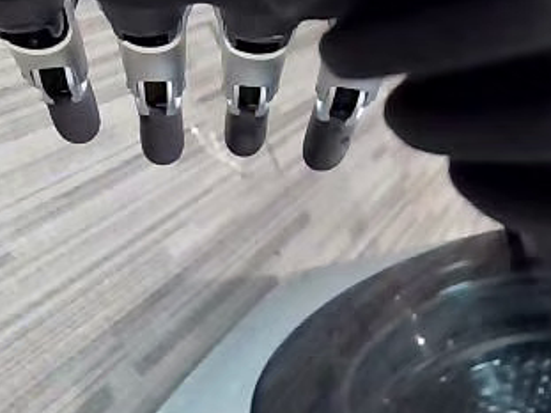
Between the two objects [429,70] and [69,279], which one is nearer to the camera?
[429,70]

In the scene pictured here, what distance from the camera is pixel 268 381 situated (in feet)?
1.942

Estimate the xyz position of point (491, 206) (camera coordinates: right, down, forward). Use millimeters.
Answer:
(32, 0, 81)

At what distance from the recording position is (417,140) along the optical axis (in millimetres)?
78

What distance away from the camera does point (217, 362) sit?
0.762m

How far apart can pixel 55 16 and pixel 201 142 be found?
75.6cm

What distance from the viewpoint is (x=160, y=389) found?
2.454ft

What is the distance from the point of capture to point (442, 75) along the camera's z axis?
68 mm

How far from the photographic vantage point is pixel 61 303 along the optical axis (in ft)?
2.213

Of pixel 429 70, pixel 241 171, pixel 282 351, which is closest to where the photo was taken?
pixel 429 70

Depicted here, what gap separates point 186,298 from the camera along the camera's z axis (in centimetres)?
80.4

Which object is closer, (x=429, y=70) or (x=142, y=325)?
(x=429, y=70)

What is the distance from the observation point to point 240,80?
15.8 centimetres

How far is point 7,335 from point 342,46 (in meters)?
0.662

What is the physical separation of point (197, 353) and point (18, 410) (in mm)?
257

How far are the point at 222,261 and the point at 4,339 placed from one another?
339mm

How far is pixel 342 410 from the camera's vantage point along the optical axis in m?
0.506

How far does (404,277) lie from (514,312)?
139 mm

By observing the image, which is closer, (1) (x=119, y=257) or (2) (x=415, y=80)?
(2) (x=415, y=80)

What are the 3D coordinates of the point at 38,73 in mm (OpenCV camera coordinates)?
(-61, -34, 138)

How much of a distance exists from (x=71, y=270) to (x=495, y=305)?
518mm

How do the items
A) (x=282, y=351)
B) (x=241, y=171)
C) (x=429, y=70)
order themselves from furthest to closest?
(x=241, y=171) > (x=282, y=351) > (x=429, y=70)

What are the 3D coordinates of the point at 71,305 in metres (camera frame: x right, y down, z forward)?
(-0.262, 0.128, 0.684)
